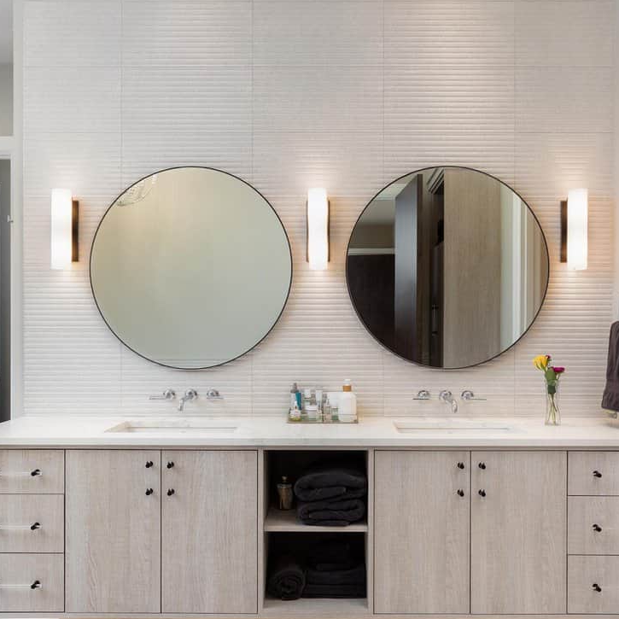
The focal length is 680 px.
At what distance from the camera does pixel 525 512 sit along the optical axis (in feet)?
7.93

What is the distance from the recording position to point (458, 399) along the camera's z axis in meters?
2.91

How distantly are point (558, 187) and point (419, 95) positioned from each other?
28.5 inches

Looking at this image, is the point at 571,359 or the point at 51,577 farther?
the point at 571,359

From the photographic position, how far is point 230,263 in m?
2.93

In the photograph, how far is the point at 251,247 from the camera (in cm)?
293

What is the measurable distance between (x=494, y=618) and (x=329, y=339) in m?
1.25

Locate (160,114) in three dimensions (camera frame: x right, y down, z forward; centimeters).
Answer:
(-65, -85, 295)

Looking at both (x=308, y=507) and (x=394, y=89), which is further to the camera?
(x=394, y=89)

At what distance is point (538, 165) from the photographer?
2.91 metres

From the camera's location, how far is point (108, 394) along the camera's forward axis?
116 inches

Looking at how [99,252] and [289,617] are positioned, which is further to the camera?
[99,252]

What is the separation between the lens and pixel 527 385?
9.53ft

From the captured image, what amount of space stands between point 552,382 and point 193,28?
7.02 ft

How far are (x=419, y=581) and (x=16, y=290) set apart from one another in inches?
81.6

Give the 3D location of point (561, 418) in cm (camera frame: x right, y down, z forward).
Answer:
(108, 47, 288)

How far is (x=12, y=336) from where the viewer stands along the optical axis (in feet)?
9.71

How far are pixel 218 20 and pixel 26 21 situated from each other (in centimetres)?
83

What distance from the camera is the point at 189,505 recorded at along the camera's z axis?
2449 mm

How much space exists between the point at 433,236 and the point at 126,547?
173 centimetres

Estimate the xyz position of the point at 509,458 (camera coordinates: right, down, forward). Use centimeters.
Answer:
(72, 54, 242)
